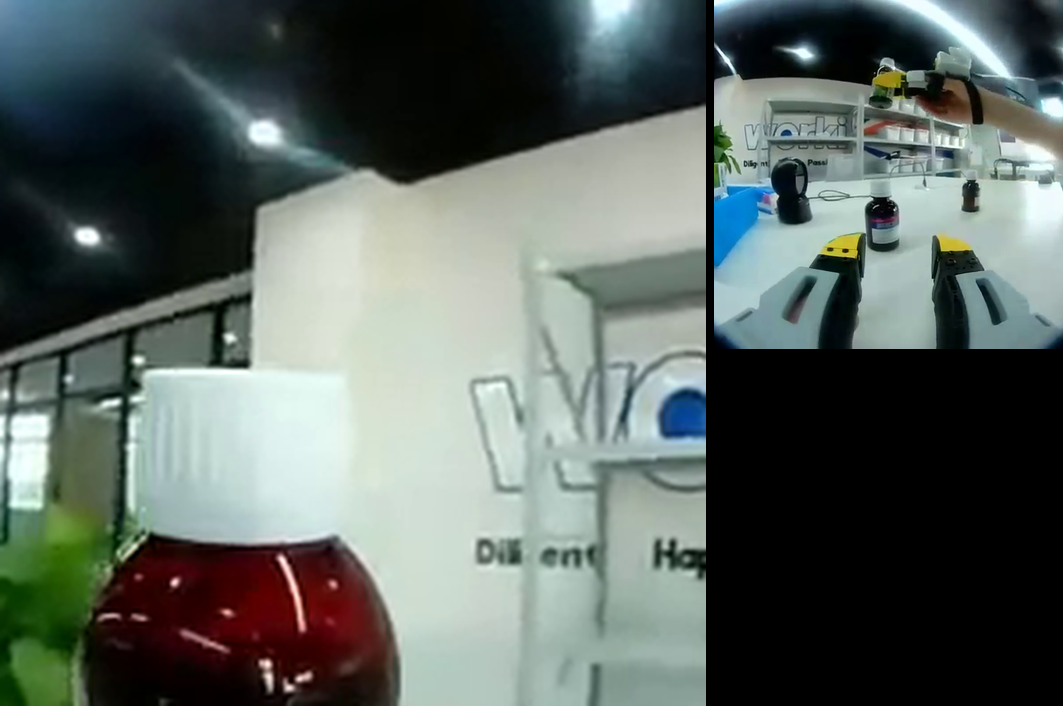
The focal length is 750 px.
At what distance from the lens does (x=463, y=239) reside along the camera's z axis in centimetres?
317.0

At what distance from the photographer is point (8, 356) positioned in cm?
636.1

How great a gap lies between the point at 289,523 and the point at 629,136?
3.003 m

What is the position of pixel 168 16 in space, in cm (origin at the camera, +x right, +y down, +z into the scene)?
(-64.0, -125.2, 251.0)

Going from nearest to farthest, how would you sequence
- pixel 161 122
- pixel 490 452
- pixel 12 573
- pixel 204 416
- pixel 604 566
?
pixel 204 416 < pixel 12 573 < pixel 604 566 < pixel 490 452 < pixel 161 122

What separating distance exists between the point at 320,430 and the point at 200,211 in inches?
158.94

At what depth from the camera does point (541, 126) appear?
306.4cm

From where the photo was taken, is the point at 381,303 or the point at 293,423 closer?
the point at 293,423

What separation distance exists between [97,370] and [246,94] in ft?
10.198

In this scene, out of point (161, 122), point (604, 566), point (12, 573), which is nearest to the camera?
point (12, 573)

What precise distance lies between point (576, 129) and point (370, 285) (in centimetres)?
113.6

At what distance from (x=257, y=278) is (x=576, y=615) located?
2.208 meters

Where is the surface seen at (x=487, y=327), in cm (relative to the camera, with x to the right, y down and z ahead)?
(54.4, -10.3, 300.4)

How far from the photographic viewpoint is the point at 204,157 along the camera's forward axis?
136.94 inches

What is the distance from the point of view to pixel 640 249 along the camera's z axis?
2.123 meters

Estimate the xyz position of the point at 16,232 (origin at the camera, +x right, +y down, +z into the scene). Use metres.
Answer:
(-2.005, -0.761, 4.178)

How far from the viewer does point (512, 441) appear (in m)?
2.836

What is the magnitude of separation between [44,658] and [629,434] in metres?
2.331

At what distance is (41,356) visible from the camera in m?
6.143

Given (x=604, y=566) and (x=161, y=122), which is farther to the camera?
(x=161, y=122)

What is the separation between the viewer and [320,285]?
342.0cm

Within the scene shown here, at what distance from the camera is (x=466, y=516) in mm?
2894

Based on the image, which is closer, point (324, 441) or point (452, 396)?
point (324, 441)
